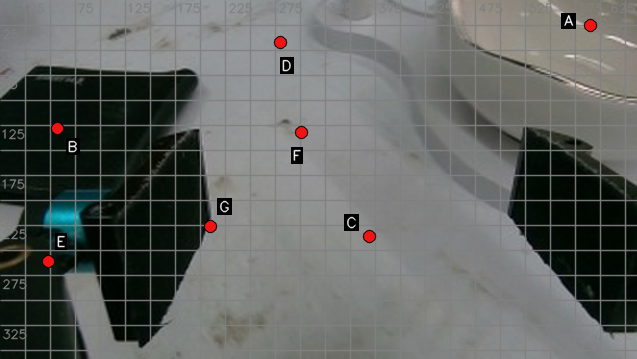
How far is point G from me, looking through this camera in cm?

19.3 cm.

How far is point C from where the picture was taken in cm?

18.3 cm.

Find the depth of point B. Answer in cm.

22.6 cm.

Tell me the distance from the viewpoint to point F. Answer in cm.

22.8 cm.

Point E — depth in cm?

6.5 cm.

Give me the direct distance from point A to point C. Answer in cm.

15.5 cm.

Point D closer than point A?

No.

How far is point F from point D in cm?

9.2 cm.

